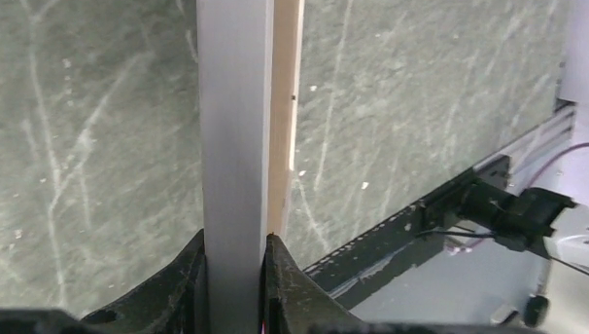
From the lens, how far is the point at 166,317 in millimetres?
72

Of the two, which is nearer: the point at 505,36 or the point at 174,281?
the point at 174,281

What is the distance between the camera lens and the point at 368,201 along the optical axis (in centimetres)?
56.4

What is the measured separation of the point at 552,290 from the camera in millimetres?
1092

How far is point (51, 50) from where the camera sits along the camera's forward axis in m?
0.301

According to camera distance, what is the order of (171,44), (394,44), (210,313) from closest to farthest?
1. (210,313)
2. (171,44)
3. (394,44)

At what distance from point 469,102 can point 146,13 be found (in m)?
0.465

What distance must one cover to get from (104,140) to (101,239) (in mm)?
93

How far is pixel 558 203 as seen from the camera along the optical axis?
22.62 inches

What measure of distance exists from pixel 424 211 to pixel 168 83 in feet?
1.412

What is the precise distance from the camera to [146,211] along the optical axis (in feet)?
1.268

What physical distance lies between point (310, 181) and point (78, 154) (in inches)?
10.01

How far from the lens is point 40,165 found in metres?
0.320

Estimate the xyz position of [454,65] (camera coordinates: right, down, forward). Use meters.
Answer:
(0.206, -0.130, 0.570)

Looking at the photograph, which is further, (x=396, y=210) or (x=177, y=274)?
(x=396, y=210)

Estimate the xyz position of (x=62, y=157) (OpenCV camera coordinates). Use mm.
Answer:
(-190, -8, 328)

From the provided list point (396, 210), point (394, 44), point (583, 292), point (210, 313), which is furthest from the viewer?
point (583, 292)

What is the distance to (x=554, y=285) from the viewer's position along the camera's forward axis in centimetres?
109.2

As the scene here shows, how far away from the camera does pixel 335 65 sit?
0.459 metres

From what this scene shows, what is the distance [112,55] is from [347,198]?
1.069ft

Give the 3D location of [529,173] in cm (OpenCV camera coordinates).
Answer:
(42.2, 1.4, 79.1)

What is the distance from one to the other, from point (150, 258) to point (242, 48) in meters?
0.361

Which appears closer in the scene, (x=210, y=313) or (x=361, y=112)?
(x=210, y=313)
